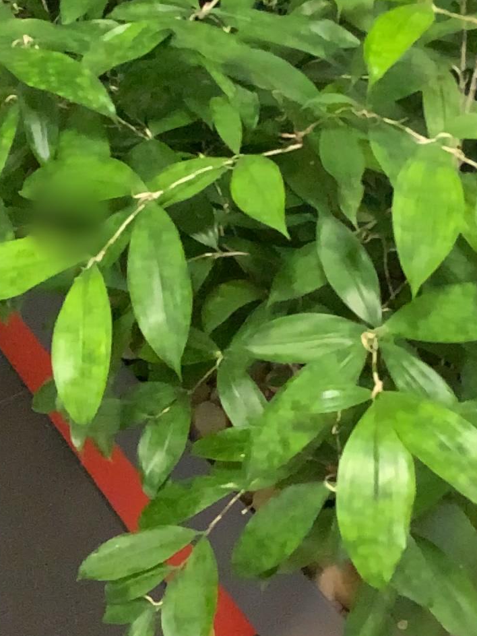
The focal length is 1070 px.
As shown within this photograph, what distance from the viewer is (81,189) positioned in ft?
2.57

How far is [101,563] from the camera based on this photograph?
2.51ft

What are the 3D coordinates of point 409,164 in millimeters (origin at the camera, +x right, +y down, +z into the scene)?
(104, -94, 645)

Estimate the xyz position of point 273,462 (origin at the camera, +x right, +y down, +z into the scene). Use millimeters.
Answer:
(22, 92, 687)

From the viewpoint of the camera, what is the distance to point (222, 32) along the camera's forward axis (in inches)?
31.2

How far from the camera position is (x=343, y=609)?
875 mm

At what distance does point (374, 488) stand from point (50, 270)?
0.32 meters

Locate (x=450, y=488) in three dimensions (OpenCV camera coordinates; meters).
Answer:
(0.12, 0.10, 0.61)

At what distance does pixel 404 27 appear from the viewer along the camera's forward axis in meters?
0.67

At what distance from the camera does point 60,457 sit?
1.79 m

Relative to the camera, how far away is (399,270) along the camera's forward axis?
820 mm

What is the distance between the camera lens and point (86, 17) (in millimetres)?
885

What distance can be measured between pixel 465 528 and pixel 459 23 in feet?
1.25

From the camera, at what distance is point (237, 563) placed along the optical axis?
819 mm
